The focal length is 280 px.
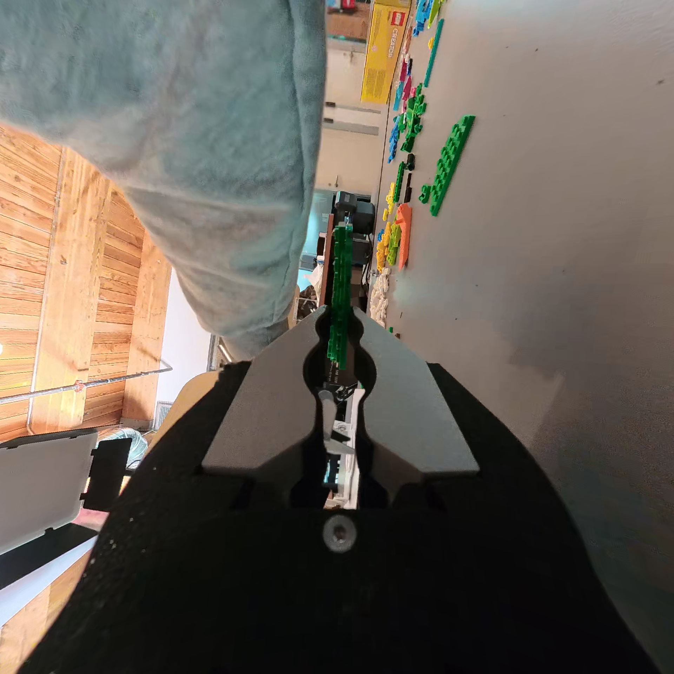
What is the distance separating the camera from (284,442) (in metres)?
0.069

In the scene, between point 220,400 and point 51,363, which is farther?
point 51,363

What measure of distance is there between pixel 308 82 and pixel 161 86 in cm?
6.0

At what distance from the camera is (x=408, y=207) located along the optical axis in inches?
11.81

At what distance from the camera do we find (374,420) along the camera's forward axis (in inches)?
2.96

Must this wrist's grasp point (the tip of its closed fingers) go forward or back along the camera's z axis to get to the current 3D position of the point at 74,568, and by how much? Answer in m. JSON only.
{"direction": "forward", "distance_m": 3.219}

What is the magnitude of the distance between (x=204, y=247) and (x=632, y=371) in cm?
19.8

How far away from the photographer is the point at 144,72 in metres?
0.109

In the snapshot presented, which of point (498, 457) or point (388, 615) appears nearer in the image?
point (388, 615)

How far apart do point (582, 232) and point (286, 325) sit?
26.1cm

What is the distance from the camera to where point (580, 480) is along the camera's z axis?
0.077 m

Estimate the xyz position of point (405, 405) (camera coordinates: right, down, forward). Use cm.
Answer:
(1.9, 1.9, 8.0)

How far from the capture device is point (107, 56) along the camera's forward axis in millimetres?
104

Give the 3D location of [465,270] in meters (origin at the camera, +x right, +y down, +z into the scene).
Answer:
(0.073, -0.038, 0.161)

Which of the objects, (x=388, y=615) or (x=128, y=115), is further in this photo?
(x=128, y=115)

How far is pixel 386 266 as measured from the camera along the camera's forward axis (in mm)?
410

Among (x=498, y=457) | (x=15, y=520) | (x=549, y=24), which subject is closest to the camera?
(x=498, y=457)

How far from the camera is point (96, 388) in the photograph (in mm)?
3362

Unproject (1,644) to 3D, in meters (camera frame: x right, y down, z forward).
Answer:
(-3.039, 2.788, 2.562)

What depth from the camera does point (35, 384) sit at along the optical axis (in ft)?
8.544

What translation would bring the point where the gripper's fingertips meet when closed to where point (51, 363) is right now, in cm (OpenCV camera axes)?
(-265.7, 26.5, 247.9)

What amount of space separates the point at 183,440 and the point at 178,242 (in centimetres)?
14.9

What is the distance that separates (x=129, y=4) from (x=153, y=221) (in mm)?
95

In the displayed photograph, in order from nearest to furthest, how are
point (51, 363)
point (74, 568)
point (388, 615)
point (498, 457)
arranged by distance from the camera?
point (388, 615)
point (498, 457)
point (51, 363)
point (74, 568)

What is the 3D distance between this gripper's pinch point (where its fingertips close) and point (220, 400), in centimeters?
8.6

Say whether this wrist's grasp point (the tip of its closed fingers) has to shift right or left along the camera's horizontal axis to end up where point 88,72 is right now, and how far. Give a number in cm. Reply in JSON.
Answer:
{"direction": "left", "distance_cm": 9.3}

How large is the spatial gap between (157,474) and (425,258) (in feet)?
0.748
